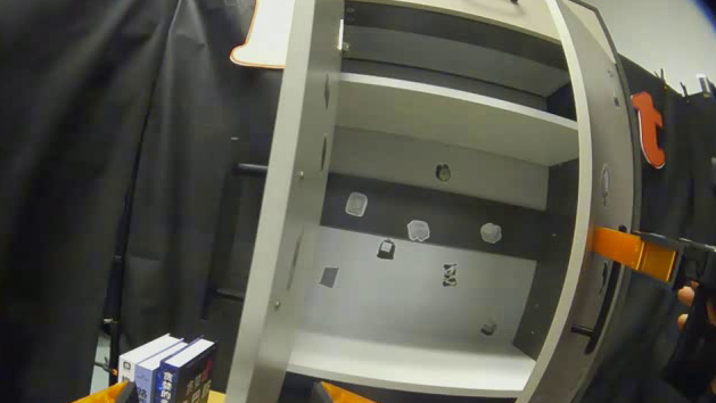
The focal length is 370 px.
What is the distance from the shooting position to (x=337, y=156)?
28.67 inches

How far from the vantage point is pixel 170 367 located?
1.462 ft

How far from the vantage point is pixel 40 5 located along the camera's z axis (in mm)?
325

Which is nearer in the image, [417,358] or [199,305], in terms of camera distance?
[417,358]

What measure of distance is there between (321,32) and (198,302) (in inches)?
27.55

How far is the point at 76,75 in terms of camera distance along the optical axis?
449 millimetres

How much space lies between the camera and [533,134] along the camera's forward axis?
22.58 inches

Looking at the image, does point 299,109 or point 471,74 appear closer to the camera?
point 299,109

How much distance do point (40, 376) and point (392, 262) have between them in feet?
2.443

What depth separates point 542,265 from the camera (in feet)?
2.220

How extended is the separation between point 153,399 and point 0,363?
0.953 feet

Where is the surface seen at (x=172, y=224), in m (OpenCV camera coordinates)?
(-0.390, 0.054, 0.694)

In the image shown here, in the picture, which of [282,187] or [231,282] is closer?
[282,187]

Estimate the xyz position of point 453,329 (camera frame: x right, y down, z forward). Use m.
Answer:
(0.214, 0.282, 0.692)

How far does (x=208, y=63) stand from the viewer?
754mm

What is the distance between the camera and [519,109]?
19.63 inches

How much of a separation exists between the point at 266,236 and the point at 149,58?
2.289 ft

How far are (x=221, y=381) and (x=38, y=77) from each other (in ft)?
2.870

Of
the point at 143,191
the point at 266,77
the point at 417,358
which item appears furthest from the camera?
the point at 266,77

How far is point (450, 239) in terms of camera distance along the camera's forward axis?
716 mm

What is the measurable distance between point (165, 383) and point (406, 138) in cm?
67.7

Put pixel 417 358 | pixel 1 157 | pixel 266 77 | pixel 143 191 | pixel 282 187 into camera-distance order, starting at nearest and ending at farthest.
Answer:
pixel 282 187, pixel 1 157, pixel 417 358, pixel 143 191, pixel 266 77

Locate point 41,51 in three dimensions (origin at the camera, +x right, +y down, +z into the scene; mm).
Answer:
(-454, -292, 360)
